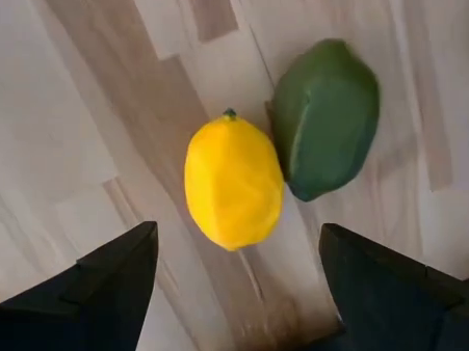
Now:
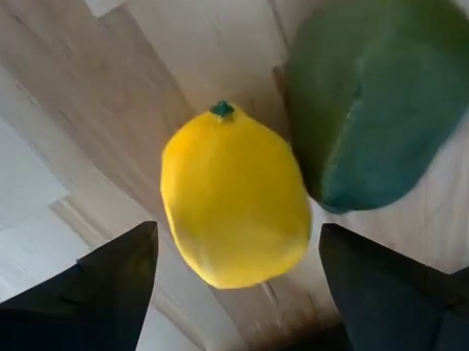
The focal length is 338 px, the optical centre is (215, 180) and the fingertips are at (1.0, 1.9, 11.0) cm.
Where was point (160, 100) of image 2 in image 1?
[191, 117]
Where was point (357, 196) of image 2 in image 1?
[315, 178]
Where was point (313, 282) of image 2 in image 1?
[296, 287]
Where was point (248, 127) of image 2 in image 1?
[245, 125]
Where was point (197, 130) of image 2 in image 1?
[214, 126]
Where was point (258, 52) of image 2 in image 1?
[255, 91]
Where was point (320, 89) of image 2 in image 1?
[288, 110]
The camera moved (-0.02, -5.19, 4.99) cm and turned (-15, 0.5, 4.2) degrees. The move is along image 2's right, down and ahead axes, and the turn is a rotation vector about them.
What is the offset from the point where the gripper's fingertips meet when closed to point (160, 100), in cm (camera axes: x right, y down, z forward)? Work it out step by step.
Match in image 1: (191, 117)
Lens distortion: small
Without the rotation = (191, 117) rotated by (15, -0.5, -4.2) degrees = (177, 21)
Shift in y = 21 - 100 = -79 px
Pixels from centre = 21 - 180 = -159 px
Depth = (focal length * move down - pixels from centre * move ahead) / shift = (338 * (-5.19) - (-159) * 4.99) / (-79) = (-1754.22 - (-793.41)) / (-79) = -960.81 / (-79) = 12.2 cm
Right of the camera = (x - centre x) * depth / focal length = (160 - 215) * 12.2 / 338 = -2.0 cm
Down from the camera = (y - centre y) * depth / focal length = (100 - 180) * 12.2 / 338 = -2.9 cm
From the fingertips = (right, down, depth) - fingertips = (-2.0, -2.9, 12.2) - (1.0, 1.9, 11.0) = (-3.0, -4.8, 1.2) cm
Would closing now pinch that exact spot? no
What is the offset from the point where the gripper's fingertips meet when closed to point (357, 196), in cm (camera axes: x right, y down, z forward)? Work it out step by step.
Match in image 1: (315, 178)
Lens distortion: small
Without the rotation = (315, 178) rotated by (15, -0.5, -4.2) degrees = (312, 80)
Shift in y = 80 - 196 = -116 px
Pixels from centre = 80 - 180 = -100 px
Depth = (focal length * move down - pixels from centre * move ahead) / shift = (338 * (-5.19) - (-100) * 4.99) / (-116) = (-1754.22 - (-499)) / (-116) = -1255.22 / (-116) = 10.8 cm
Right of the camera = (x - centre x) * depth / focal length = (357 - 215) * 10.8 / 338 = 4.5 cm
Down from the camera = (y - centre y) * depth / focal length = (196 - 180) * 10.8 / 338 = 0.5 cm
From the fingertips = (right, down, depth) - fingertips = (4.5, 0.5, 10.8) - (1.0, 1.9, 11.0) = (3.5, -1.4, -0.2) cm
Would closing now pinch that exact spot? maybe
